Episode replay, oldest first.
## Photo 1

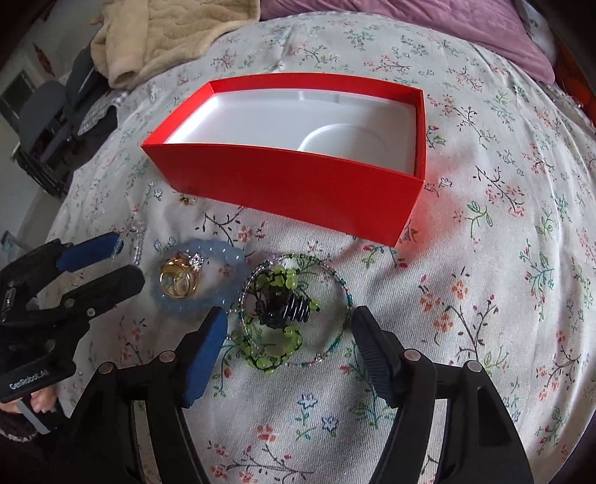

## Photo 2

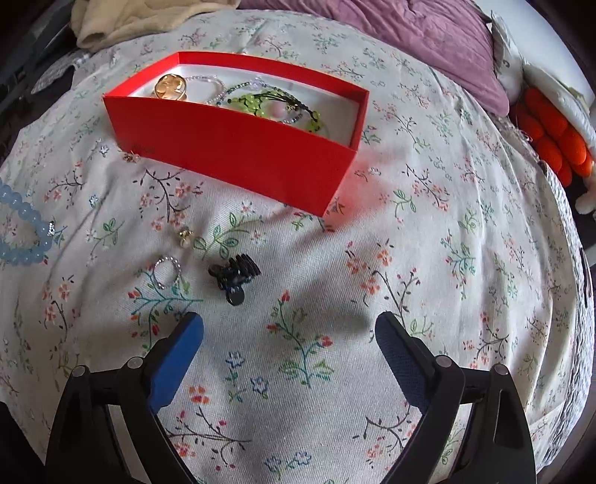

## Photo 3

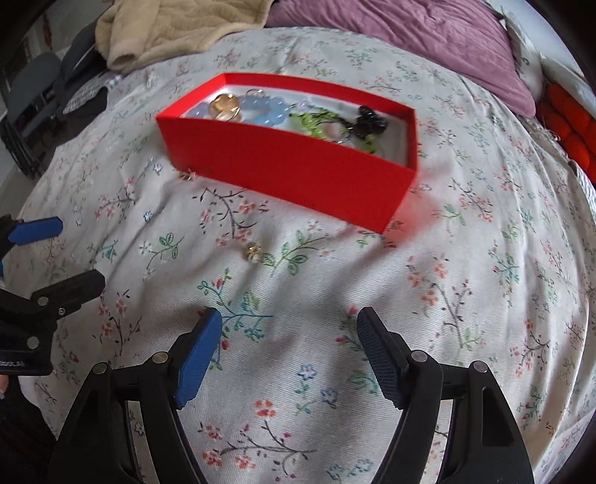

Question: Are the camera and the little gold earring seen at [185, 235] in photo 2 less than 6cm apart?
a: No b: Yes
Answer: a

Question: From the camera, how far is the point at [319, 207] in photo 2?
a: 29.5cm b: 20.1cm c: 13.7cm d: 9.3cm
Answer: c

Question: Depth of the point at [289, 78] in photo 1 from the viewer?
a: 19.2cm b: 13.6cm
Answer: b

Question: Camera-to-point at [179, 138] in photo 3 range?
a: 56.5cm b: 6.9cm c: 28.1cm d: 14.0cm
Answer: d

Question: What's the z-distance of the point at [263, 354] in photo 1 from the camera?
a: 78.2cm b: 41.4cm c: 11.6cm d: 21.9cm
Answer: c

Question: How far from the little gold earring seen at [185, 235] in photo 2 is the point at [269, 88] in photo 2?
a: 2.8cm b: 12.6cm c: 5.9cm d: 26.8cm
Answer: b

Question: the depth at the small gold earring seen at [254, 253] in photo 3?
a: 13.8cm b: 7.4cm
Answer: a

